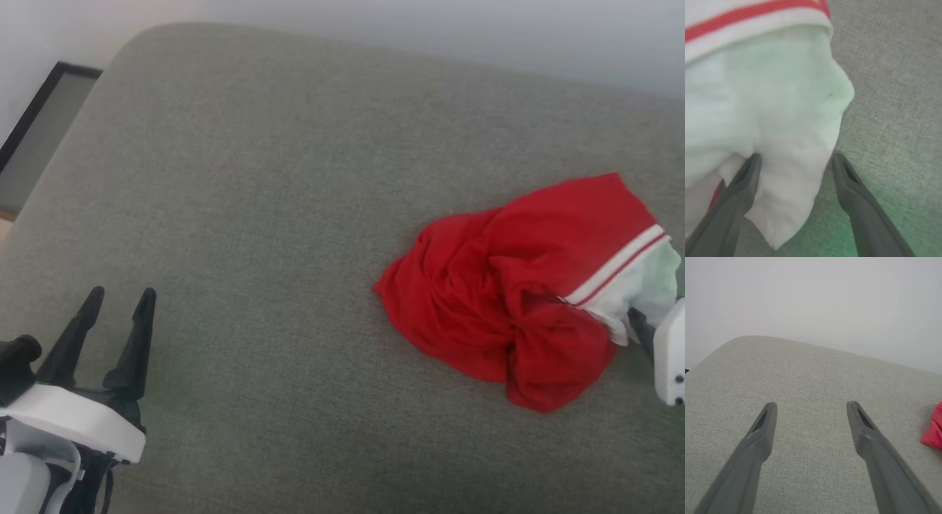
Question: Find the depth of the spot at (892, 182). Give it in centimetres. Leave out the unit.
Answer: 10.4

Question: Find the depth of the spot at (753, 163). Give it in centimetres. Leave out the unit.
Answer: 8.9

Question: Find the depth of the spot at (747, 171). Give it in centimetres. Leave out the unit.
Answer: 8.6

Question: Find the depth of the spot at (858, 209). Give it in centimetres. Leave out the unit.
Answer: 7.4

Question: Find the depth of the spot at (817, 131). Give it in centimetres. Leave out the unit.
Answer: 9.8

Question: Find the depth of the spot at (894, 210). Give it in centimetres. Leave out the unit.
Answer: 10.1

